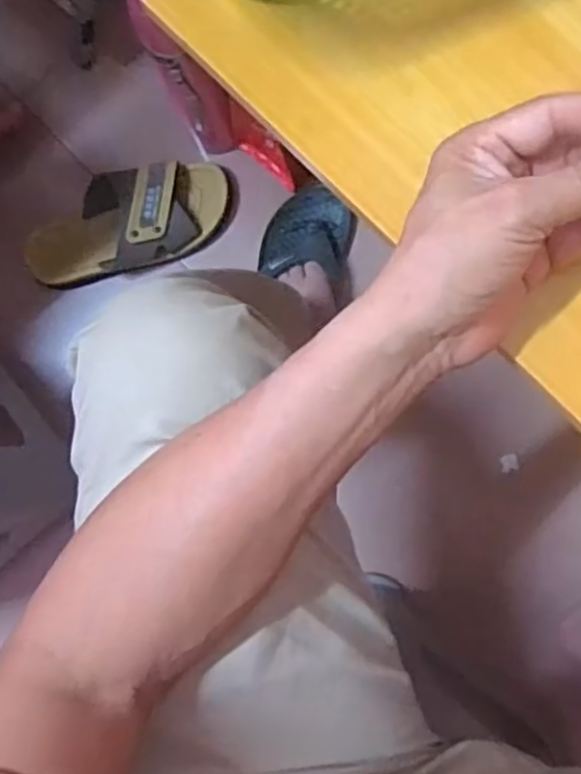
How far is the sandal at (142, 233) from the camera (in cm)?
84.6
